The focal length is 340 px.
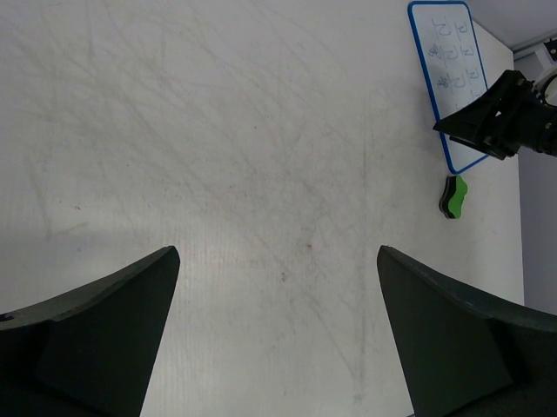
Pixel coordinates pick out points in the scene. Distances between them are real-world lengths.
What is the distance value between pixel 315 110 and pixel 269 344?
0.278m

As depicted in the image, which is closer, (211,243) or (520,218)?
(211,243)

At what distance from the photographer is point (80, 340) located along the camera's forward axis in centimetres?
8.0

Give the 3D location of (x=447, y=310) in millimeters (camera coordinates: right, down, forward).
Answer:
(46, 24, 86)

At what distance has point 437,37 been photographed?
585 mm

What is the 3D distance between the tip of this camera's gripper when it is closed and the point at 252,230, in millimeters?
211

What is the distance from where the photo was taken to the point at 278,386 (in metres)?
0.366

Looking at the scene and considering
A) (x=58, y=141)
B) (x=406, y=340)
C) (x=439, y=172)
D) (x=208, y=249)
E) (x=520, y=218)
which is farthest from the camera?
(x=520, y=218)

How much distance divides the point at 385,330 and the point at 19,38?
1.628 feet

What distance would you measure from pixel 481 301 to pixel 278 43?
386 millimetres

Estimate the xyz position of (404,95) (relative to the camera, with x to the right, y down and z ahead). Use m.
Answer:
(0.211, -0.187, 0.521)

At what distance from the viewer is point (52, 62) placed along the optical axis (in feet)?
0.899

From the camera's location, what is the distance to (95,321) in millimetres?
86

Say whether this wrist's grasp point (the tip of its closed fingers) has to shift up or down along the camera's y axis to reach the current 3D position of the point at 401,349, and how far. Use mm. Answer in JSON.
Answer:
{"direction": "down", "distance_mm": 31}

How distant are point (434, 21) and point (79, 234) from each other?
651 millimetres

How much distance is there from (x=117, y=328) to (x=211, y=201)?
24.4 centimetres

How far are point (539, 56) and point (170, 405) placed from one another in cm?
100.3

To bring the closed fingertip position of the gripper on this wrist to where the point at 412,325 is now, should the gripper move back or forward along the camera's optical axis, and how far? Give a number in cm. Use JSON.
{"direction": "back", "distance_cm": 4.0}

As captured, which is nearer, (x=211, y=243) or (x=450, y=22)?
(x=211, y=243)

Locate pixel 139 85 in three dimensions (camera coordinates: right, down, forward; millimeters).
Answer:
(-115, -118, 309)

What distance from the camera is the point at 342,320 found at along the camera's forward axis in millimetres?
421

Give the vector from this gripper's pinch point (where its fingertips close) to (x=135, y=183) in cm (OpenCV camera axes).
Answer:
(-11.4, -4.5, 15.1)

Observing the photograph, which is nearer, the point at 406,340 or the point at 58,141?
the point at 406,340

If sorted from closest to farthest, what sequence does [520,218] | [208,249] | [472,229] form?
[208,249] < [472,229] < [520,218]

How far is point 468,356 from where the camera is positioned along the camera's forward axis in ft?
0.251

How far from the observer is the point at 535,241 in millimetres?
721

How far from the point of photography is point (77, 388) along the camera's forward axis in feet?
0.257
